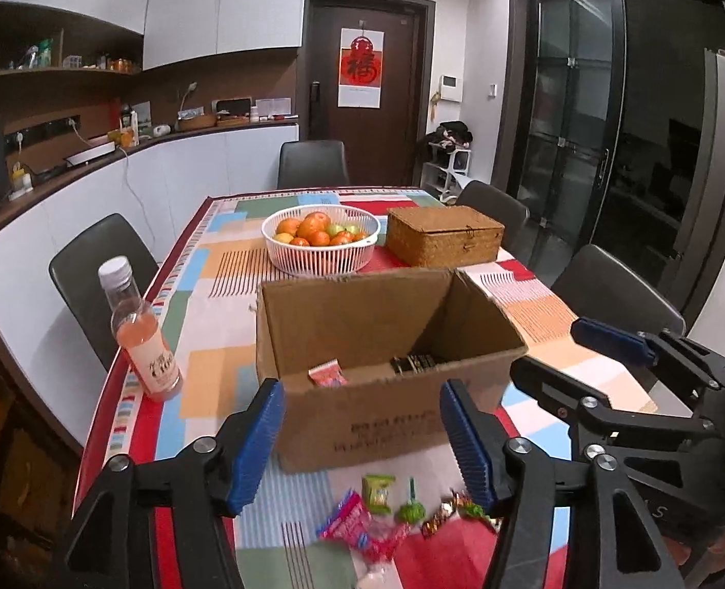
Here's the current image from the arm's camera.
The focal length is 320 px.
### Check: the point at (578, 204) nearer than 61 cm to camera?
No

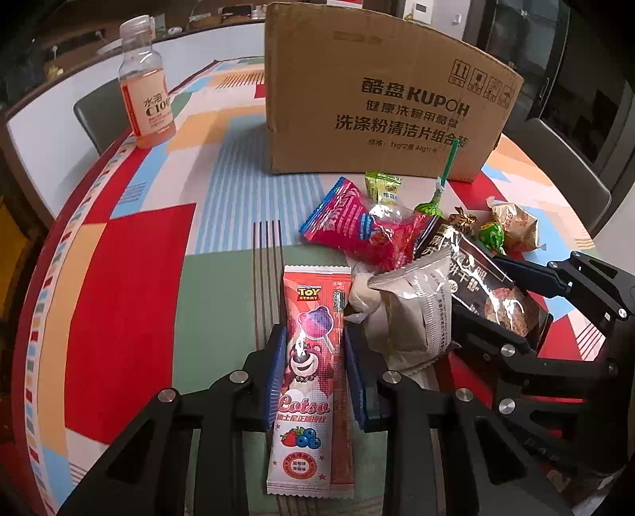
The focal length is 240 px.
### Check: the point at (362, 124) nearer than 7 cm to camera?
No

